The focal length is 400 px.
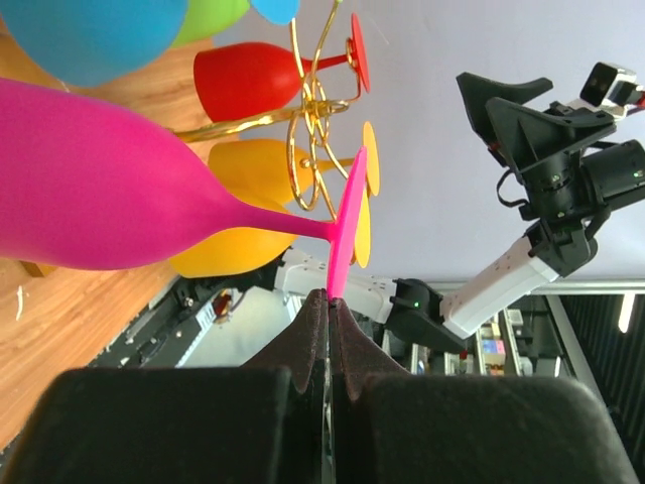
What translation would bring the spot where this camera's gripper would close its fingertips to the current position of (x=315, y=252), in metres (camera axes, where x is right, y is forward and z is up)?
(-0.032, 0.873, 0.000)

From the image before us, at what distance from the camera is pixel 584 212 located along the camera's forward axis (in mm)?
485

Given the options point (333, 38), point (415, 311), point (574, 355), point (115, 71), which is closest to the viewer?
point (115, 71)

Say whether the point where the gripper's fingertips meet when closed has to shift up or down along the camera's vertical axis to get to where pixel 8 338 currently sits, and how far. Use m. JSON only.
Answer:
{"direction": "down", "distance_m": 0.073}

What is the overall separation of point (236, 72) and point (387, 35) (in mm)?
454

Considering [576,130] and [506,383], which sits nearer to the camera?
[506,383]

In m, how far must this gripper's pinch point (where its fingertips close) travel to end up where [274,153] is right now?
0.29

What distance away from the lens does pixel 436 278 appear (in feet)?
3.18

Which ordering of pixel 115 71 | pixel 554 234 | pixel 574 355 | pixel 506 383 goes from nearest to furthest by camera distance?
pixel 506 383 < pixel 115 71 < pixel 554 234 < pixel 574 355

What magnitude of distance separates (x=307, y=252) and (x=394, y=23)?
555 mm

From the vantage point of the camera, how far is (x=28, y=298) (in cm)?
40.4

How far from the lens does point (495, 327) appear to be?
14.936 feet

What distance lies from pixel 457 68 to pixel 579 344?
4.52 meters

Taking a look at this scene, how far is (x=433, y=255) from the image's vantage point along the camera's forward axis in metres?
0.94

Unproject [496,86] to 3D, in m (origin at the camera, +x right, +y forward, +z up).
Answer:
(0.200, 0.466, 0.190)

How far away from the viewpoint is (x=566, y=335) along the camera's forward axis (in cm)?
432.8

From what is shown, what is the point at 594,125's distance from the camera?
38.1 centimetres

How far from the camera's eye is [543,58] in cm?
69.0

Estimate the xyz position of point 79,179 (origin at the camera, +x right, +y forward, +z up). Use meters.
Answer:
(-0.092, 0.144, 0.024)

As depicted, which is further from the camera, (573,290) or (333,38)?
(573,290)

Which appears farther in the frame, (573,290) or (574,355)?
(574,355)

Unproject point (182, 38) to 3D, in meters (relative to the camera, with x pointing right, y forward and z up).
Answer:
(-0.127, 0.339, 0.180)

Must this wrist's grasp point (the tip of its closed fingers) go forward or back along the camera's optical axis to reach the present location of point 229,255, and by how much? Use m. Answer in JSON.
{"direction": "forward", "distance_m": 0.188}

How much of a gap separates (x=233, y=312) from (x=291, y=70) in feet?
1.71

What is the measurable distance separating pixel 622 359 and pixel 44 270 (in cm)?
440.5

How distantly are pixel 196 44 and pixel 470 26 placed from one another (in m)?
0.49

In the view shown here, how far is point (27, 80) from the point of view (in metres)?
0.39
